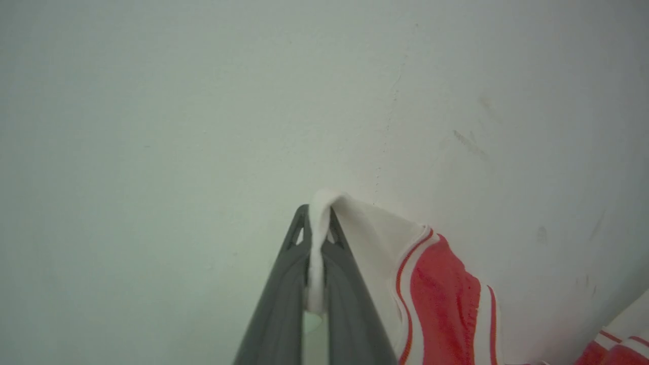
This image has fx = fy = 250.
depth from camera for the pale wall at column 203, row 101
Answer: That's 127mm.
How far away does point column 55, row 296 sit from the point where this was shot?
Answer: 139mm, roughly.
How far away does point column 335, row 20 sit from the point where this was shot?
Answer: It's about 127mm away.
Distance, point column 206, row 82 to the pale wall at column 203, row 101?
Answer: Straight line: 9mm.
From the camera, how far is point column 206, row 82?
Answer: I'd estimate 125mm.
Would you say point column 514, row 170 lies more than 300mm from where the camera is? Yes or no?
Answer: no
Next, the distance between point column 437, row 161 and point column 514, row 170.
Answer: Best guess: 57mm.
